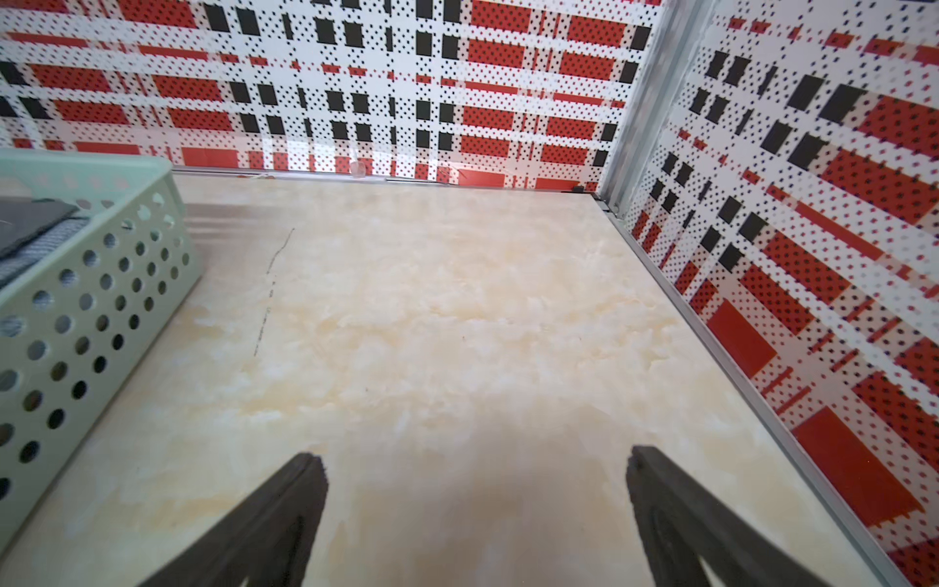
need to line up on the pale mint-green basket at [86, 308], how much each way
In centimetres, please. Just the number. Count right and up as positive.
[-20.3, 0.3]
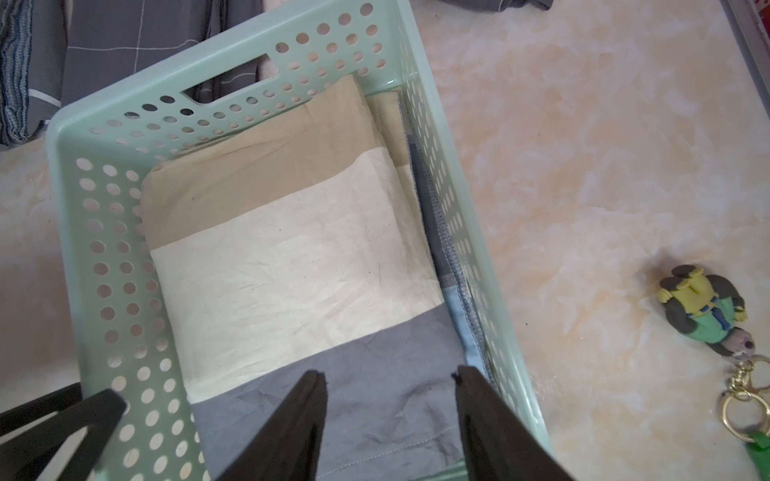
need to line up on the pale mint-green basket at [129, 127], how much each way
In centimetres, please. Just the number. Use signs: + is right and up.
[-19.2, 6.7]
